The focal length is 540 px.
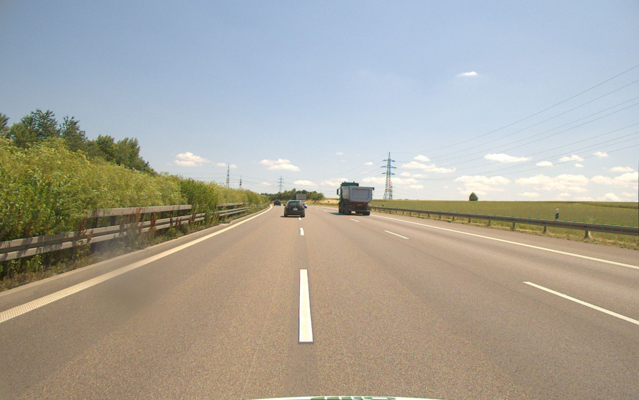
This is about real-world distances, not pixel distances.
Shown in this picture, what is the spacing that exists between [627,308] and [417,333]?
387 centimetres

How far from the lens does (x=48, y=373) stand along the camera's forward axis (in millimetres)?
4839

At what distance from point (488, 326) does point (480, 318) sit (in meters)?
0.37

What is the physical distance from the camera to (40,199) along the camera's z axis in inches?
366

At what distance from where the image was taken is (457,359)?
5.35 metres

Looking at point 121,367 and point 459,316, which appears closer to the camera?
point 121,367

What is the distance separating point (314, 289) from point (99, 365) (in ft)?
16.0

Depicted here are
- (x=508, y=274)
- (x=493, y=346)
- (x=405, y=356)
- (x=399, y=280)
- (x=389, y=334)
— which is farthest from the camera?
(x=508, y=274)

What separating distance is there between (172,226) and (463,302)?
12.7 m

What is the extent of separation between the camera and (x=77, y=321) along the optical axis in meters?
6.95

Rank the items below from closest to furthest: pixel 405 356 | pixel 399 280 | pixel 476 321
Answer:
pixel 405 356 < pixel 476 321 < pixel 399 280

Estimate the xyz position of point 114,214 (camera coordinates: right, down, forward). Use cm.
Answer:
(-525, 42, 1342)

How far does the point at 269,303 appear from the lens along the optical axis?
8208 mm

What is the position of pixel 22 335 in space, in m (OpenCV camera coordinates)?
(-3.48, 1.52, 6.19)

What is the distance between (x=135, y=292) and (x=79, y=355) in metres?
3.68

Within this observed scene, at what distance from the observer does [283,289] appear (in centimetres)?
944

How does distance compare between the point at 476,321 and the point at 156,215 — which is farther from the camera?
the point at 156,215

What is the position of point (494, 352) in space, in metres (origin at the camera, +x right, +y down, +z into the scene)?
(1.79, 1.57, 5.67)

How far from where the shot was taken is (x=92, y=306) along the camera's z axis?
7.80 metres

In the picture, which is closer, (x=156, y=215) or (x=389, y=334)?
(x=389, y=334)

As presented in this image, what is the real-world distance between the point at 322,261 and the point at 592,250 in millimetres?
10476

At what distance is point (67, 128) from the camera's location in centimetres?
7405

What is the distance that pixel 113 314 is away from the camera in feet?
23.9
